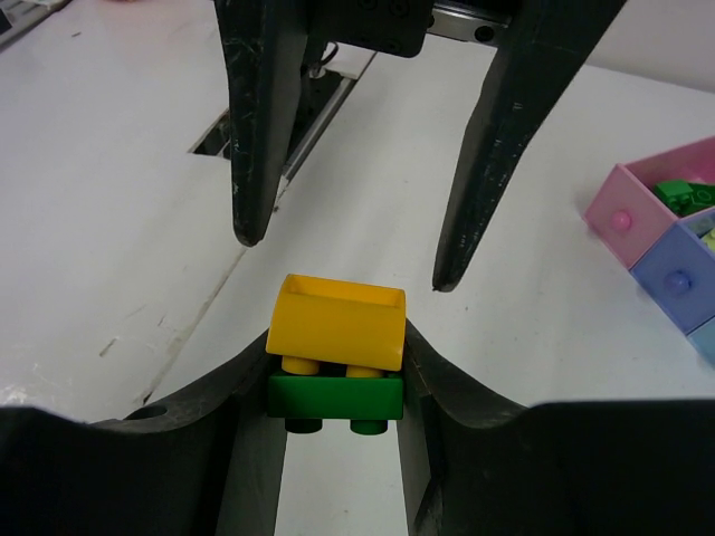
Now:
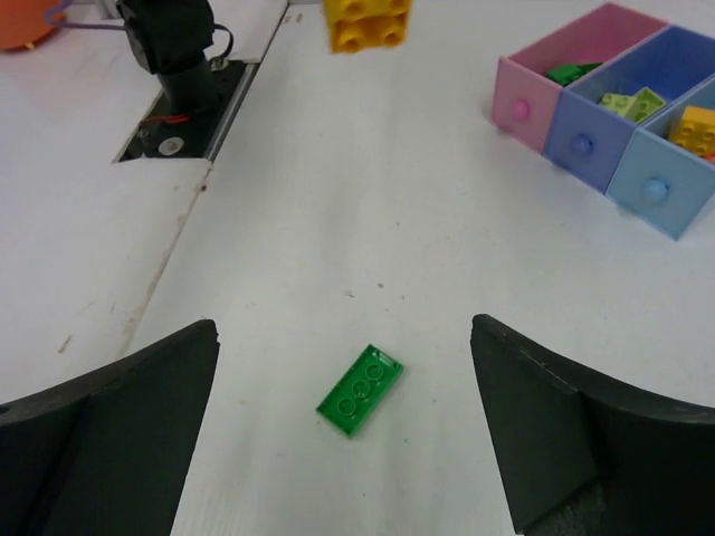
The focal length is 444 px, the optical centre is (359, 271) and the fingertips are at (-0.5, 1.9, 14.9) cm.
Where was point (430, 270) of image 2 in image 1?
[490, 372]
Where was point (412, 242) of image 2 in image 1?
[478, 335]
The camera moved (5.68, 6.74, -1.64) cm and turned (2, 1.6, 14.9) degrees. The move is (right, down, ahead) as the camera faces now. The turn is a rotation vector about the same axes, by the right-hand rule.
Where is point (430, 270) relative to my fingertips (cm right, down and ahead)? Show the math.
Same point in image 1: (490, 372)
Lens distortion: small
Without the rotation = (490, 372) rotated by (-2, -1.6, -14.9) degrees = (501, 352)
Parallax in y = 352 − 270 = 82 px
Pixels from centre = 352 − 271 = 81 px
Depth = (focal length × move down − pixels from centre × move ahead) / parallax = (444 × 6.74 − 81 × (-1.64)) / 82 = (2992.56 − (-132.84)) / 82 = 3125.4 / 82 = 38.1 cm
Right of the camera = (x − centre x) × depth / focal length = (430 − 359) × 38.1 / 444 = 6.1 cm
Down from the camera = (y − centre y) × depth / focal length = (270 − 271) × 38.1 / 444 = -0.1 cm
Offset = (right, down, depth) − fingertips = (6.1, -0.1, 38.1) − (-0.5, 1.9, 14.9) = (6.6, -2.0, 23.2) cm
Would the fingertips close on that exact spot? no
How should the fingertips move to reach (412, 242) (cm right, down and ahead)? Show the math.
Same point in image 1: (478, 335)
Lens distortion: small
Without the rotation = (478, 335) rotated by (-2, -1.6, -14.9) degrees = (480, 319)
Parallax in y = 319 − 242 = 77 px
Pixels from centre = 319 − 271 = 48 px
Depth = (focal length × move down − pixels from centre × move ahead) / parallax = (444 × 6.74 − 48 × (-1.64)) / 77 = (2992.56 − (-78.72)) / 77 = 3071.28 / 77 = 39.9 cm
Right of the camera = (x − centre x) × depth / focal length = (412 − 359) × 39.9 / 444 = 4.8 cm
Down from the camera = (y − centre y) × depth / focal length = (242 − 271) × 39.9 / 444 = -2.6 cm
Offset = (right, down, depth) − fingertips = (4.8, -2.6, 39.9) − (-0.5, 1.9, 14.9) = (5.3, -4.5, 25.0) cm
Would the fingertips close on that exact spot? no
